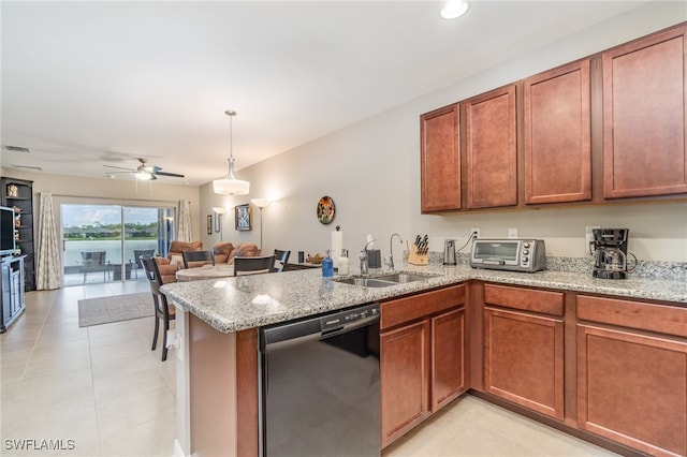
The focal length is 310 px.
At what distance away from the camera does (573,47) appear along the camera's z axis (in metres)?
2.28

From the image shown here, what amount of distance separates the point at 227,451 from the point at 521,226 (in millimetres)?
2522

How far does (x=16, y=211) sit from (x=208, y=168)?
3484mm

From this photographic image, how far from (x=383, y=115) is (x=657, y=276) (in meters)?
2.84

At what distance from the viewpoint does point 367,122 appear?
393cm

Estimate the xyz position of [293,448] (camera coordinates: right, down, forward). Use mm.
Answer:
(-203, 898, 1266)

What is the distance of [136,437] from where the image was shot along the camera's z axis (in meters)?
1.91

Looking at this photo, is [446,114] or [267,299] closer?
[267,299]

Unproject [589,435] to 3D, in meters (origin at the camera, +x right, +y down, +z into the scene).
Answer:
(1.42, 1.19, 1.79)

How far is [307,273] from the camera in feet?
7.78

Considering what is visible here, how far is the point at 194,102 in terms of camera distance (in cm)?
338

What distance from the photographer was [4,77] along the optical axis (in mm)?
2744

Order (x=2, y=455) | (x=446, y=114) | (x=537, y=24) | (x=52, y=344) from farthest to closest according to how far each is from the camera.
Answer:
(x=52, y=344) > (x=446, y=114) > (x=537, y=24) > (x=2, y=455)

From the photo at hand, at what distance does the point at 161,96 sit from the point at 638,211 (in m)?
4.16

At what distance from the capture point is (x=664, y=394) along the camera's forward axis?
1512mm

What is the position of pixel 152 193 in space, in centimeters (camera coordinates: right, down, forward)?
(-517, -95, 843)

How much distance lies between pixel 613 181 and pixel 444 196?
1.13m

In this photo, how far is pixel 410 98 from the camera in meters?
3.35

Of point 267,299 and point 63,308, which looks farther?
point 63,308

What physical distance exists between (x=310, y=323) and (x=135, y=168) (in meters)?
6.89

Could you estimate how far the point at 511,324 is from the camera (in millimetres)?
2031

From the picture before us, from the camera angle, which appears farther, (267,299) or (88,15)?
(88,15)

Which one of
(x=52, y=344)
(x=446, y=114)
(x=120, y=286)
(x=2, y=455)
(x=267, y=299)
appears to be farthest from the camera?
(x=120, y=286)
